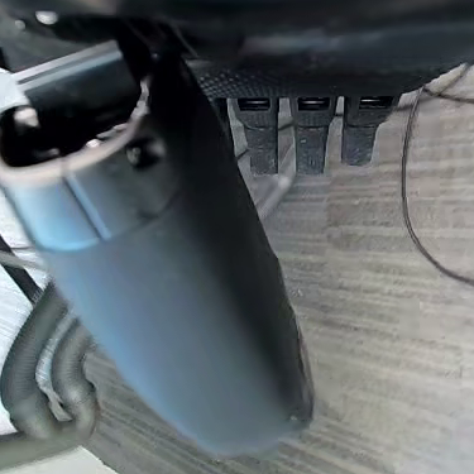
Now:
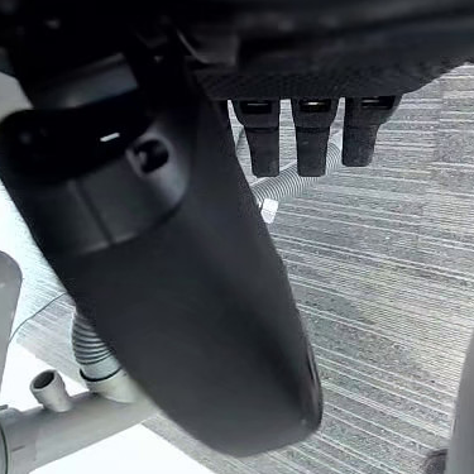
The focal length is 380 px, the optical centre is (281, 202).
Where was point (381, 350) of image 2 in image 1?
hidden
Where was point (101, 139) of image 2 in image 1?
on the gripper
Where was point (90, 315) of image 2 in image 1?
on the gripper
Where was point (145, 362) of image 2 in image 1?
on the gripper
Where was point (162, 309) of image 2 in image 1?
on the gripper
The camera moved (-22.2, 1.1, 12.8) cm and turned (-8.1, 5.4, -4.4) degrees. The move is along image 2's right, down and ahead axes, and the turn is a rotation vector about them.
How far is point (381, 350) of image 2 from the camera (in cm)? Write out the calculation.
Same point in image 1: hidden, so can't triangulate
Depth by eye ≈ 63.2 cm
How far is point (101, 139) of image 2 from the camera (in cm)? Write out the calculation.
Same point in image 1: it moves with the camera, so can't triangulate
Depth by eye ≈ 4.8 cm
